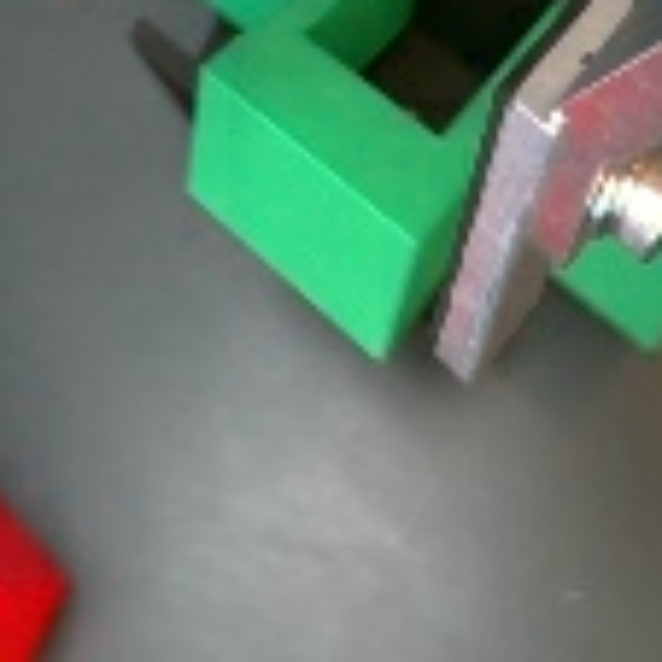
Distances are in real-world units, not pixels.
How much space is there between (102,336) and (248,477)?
6.4cm

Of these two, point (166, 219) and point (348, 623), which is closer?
point (348, 623)

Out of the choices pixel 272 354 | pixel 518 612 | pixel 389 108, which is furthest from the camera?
pixel 272 354

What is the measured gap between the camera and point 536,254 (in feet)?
0.416

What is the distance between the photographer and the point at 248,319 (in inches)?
11.95

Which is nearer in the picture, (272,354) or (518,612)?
(518,612)

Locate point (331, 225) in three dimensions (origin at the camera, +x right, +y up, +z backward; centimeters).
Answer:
(0.0, 1.8, -21.3)

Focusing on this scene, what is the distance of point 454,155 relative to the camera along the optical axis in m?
0.220

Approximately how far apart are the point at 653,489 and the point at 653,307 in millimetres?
54

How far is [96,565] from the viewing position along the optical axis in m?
0.301

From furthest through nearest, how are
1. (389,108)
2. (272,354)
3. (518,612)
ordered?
(272,354) > (518,612) > (389,108)

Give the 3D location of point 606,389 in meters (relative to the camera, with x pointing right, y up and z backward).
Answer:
(0.080, -0.013, -0.283)

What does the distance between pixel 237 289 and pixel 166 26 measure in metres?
0.078

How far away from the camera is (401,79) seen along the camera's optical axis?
298 millimetres

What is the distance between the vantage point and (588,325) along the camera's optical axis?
286 mm

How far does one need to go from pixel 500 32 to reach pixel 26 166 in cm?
16.9

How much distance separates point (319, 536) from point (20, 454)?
0.107 m

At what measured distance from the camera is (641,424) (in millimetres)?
280

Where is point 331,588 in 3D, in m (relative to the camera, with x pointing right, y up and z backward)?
(-0.001, -0.060, -0.288)

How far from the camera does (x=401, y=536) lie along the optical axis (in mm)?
287

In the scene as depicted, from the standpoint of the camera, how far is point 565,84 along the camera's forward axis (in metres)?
0.108

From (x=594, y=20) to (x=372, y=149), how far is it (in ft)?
0.352

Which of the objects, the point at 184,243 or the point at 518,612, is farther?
the point at 184,243
